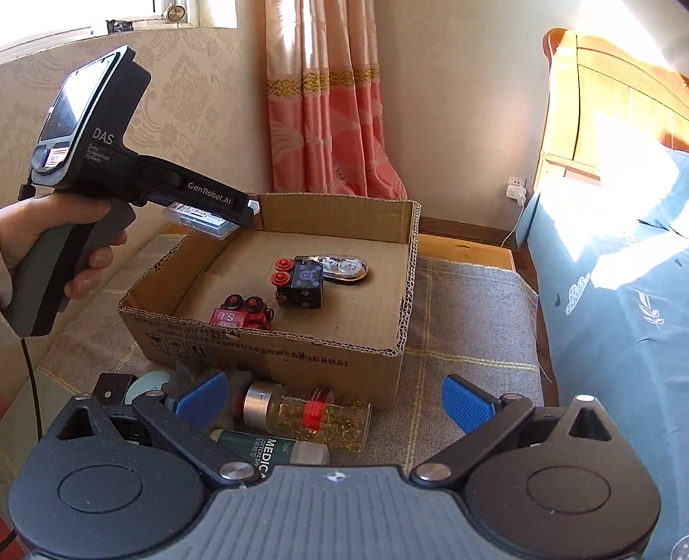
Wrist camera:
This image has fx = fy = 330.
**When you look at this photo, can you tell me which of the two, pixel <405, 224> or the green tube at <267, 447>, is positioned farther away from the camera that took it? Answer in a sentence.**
Of the pair pixel <405, 224> and the green tube at <267, 447>, the one farther out is pixel <405, 224>.

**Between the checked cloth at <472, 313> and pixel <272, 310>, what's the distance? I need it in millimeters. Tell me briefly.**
Straight-line distance, the checked cloth at <472, 313> to pixel <272, 310>: 216 millimetres.

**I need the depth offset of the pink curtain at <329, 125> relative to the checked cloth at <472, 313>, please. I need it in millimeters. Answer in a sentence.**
From the camera, the pink curtain at <329, 125> is more distant than the checked cloth at <472, 313> by 510 millimetres.

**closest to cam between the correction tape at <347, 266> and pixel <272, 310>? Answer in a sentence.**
Weighing the correction tape at <347, 266> against pixel <272, 310> for camera distance, the nearer is pixel <272, 310>.

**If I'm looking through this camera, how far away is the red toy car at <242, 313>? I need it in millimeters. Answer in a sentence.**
From the viewpoint of this photo, the red toy car at <242, 313> is 290 millimetres away.

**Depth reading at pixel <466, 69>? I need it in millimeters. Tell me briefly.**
The camera is separated from pixel <466, 69> by 1069 millimetres.

